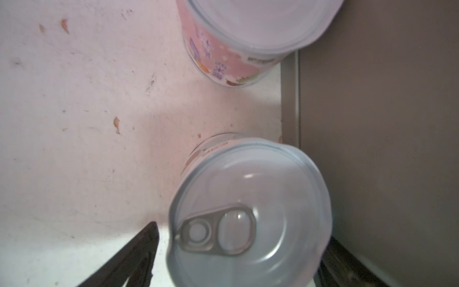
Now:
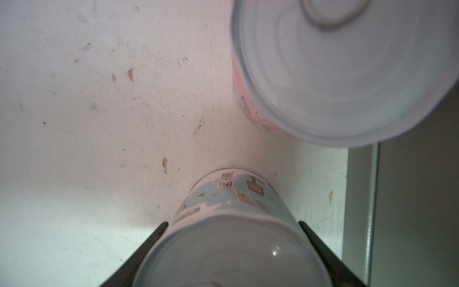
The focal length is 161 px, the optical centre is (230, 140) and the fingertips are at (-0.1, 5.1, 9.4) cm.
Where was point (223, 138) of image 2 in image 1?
[178, 93]
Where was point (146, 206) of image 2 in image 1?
[98, 171]
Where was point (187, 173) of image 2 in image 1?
[143, 132]
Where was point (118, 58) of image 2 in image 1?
[46, 6]
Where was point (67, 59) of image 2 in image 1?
out of view
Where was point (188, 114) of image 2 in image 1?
[139, 70]
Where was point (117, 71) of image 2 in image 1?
[47, 21]
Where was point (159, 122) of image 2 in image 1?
[105, 79]
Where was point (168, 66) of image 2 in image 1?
[111, 18]
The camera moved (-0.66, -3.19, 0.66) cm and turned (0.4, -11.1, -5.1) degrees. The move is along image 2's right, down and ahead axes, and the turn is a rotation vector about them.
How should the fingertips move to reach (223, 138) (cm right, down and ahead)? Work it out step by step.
Same point in image 1: (178, 93)
Lens distortion: small
Corrected for the turn = (178, 93) rotated by (-0.4, 11.1, 5.1) degrees = (215, 93)
Disparity in y = 93 - 138 = -45 px
Pixels from centre = 93 - 140 = -47 px
Depth = (focal length * move down - pixels from centre * move ahead) / disparity = (161 * (-3.19) - (-47) * 0.66) / (-45) = (-513.59 - (-31.02)) / (-45) = -482.57 / (-45) = 10.7 cm
Right of the camera = (x - centre x) * depth / focal length = (223 - 230) * 10.7 / 161 = -0.5 cm
Down from the camera = (y - centre y) * depth / focal length = (138 - 140) * 10.7 / 161 = -0.1 cm
From the fingertips = (right, down, depth) - fingertips = (-0.5, -0.1, 10.7) - (-0.1, 5.1, 9.4) = (-0.4, -5.2, 1.3) cm
Between the fingers? no
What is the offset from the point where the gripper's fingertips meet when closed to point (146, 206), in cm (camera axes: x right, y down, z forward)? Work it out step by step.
Same point in image 1: (98, 171)
Lens distortion: small
Corrected for the turn = (98, 171) rotated by (-0.4, 11.1, 5.1) degrees = (141, 159)
Disparity in y = 159 - 206 = -47 px
Pixels from centre = 159 - 140 = 19 px
Depth = (focal length * move down - pixels from centre * move ahead) / disparity = (161 * (-3.19) - 19 * 0.66) / (-47) = (-513.59 - 12.54) / (-47) = -526.13 / (-47) = 11.2 cm
Right of the camera: about -5.9 cm
Down from the camera: about 4.3 cm
From the fingertips = (right, down, depth) - fingertips = (-5.9, 4.3, 11.2) - (-0.1, 5.1, 9.4) = (-5.8, -0.8, 1.8) cm
Between the fingers? no
